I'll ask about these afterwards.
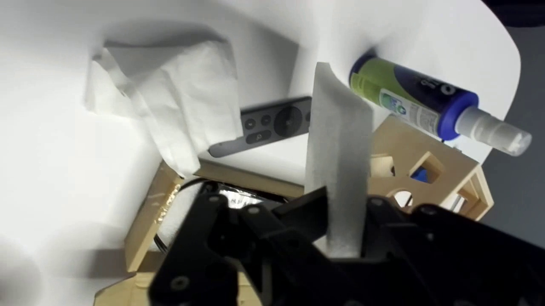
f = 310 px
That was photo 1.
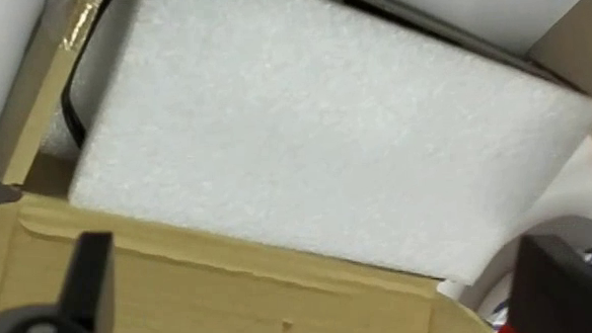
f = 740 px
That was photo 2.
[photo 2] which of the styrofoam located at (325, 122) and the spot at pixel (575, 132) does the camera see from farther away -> spot at pixel (575, 132)
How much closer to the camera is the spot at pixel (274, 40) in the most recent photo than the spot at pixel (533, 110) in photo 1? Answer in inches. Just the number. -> 27.9
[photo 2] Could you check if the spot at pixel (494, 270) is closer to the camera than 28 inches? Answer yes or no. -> yes
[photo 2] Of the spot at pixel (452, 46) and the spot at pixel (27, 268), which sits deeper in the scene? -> spot at pixel (452, 46)
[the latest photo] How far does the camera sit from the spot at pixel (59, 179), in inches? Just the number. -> 12.1
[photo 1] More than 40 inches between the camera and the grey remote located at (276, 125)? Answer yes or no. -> no
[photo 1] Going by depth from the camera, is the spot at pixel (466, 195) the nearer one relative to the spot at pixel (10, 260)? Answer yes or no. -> no
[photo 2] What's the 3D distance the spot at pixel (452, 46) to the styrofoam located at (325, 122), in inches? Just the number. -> 2.6
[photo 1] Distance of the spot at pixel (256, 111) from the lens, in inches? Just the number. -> 13.6
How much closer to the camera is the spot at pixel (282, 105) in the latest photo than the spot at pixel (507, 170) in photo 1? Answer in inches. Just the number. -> 29.6
